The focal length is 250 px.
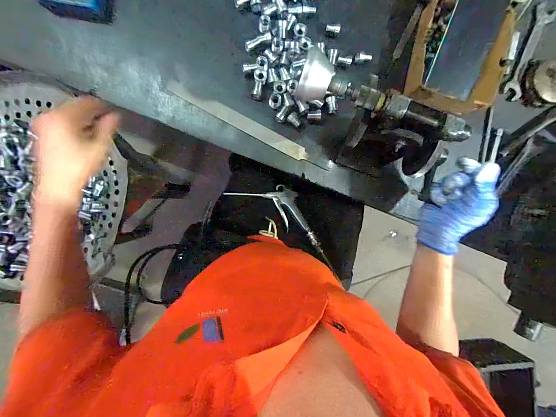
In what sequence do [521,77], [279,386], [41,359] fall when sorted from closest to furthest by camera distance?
[279,386]
[41,359]
[521,77]

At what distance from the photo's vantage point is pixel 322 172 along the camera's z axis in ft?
1.49

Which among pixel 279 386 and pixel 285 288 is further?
pixel 285 288

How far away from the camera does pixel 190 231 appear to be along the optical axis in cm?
51.2

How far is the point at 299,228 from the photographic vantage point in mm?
568

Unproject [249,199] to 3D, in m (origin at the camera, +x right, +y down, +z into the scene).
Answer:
(-0.063, -0.020, 0.560)

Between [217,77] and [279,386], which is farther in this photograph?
[217,77]

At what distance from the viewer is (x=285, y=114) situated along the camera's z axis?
41.7 centimetres

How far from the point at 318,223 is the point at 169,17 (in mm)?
469

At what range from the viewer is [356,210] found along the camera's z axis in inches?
22.41

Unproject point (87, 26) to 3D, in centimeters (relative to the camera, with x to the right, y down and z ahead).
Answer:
(-30.8, -29.4, 40.7)

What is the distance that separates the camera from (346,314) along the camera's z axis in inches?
10.12

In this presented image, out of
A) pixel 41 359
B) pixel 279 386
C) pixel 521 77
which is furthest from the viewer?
pixel 521 77

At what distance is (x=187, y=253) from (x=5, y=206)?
30.9 cm

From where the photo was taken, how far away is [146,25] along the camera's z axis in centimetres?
41.3

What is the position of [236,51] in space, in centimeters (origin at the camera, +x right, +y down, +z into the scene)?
(-6.9, -26.3, 42.1)

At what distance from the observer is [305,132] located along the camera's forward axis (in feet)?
1.43

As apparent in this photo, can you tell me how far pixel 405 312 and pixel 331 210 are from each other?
0.25 meters

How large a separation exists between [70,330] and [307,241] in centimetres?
41.7

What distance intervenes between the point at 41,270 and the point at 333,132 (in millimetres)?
452

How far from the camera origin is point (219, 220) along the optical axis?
0.54m

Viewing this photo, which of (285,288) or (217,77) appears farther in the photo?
(217,77)

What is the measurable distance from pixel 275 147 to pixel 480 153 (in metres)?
0.38
